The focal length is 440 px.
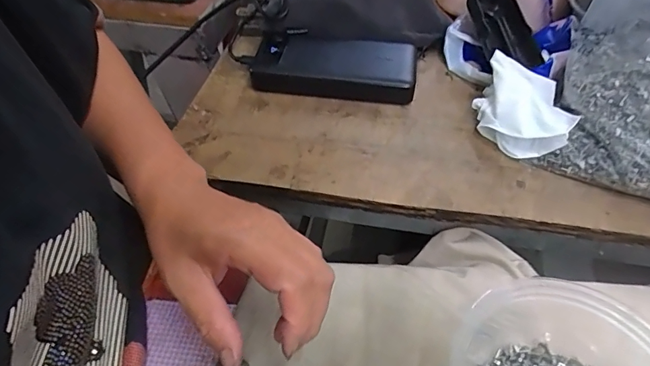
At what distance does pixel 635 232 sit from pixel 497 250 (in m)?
0.095

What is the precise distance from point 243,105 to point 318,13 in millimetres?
126

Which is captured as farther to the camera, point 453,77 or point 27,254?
point 453,77

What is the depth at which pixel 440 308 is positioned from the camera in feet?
1.008

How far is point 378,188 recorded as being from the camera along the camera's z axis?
0.345 metres

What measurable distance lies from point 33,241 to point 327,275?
5.59 inches

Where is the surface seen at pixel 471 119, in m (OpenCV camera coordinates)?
(0.134, -0.058, 0.400)

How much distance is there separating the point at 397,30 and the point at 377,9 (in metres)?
0.031

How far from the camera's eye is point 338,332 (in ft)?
0.960

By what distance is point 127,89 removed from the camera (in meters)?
0.328

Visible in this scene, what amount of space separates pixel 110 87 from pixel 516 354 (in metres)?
0.332

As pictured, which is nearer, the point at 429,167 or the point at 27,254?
the point at 27,254

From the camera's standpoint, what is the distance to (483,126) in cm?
37.2

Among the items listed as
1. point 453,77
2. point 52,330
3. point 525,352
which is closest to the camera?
point 52,330

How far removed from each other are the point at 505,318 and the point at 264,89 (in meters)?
0.291

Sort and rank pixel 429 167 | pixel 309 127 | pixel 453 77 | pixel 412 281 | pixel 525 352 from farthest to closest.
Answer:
1. pixel 453 77
2. pixel 309 127
3. pixel 429 167
4. pixel 412 281
5. pixel 525 352

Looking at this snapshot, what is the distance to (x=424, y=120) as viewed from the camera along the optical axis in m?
0.403

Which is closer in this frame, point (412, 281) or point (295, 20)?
point (412, 281)

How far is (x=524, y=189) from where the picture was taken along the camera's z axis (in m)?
0.344

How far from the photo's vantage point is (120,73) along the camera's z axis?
1.100ft

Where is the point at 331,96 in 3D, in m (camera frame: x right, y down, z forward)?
(0.006, -0.083, 0.421)

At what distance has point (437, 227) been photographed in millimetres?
376

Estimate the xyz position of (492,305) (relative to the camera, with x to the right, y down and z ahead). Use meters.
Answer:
(0.116, 0.085, 0.304)
